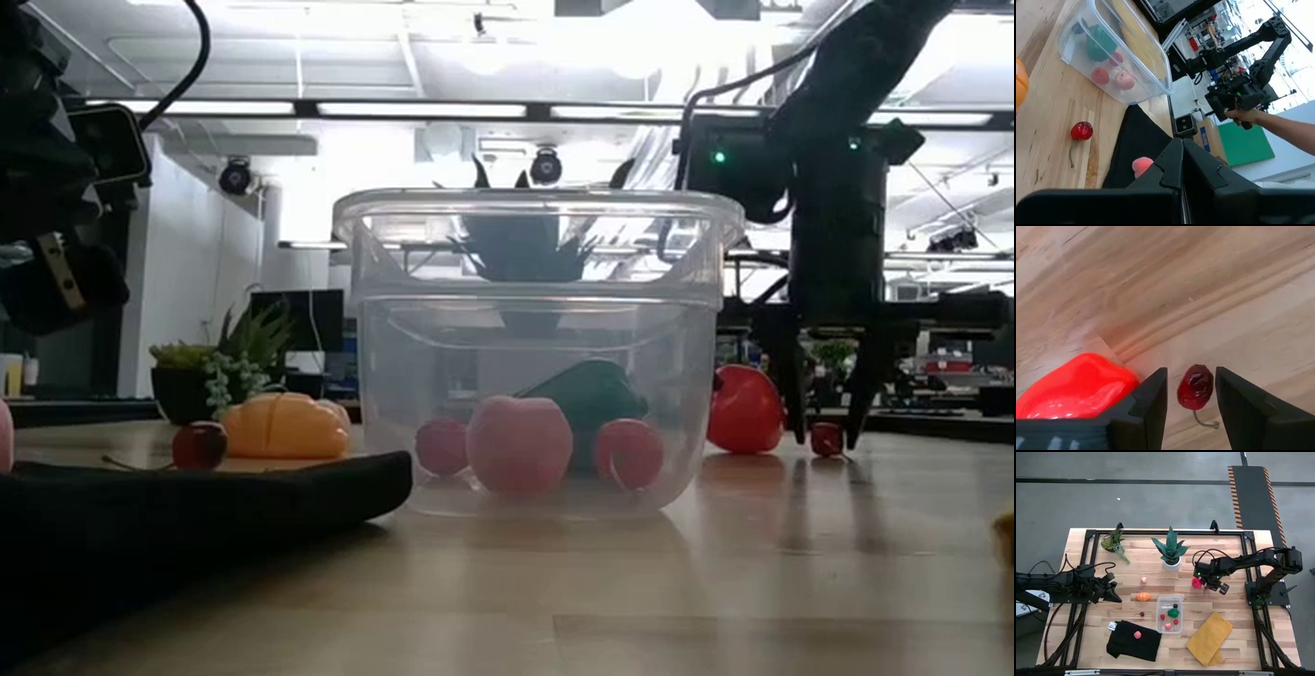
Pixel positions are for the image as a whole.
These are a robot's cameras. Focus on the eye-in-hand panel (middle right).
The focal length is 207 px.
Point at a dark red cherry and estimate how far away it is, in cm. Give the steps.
Position in the image: (1194, 387)
Edges: (1178, 400), (1210, 395)
Apparent size = √((1210 − 1178)² + (400 − 395)²) = 32 px
Actual size ≈ 1.7 cm
Depth = focal length × actual size ÷ apparent size = 207 × 1.7 ÷ 32 = 11.0 cm
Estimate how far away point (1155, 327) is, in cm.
11.0
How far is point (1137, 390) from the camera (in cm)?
7.7
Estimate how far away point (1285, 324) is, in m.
0.107
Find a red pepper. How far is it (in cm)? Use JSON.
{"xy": [1077, 387], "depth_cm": 8.5}
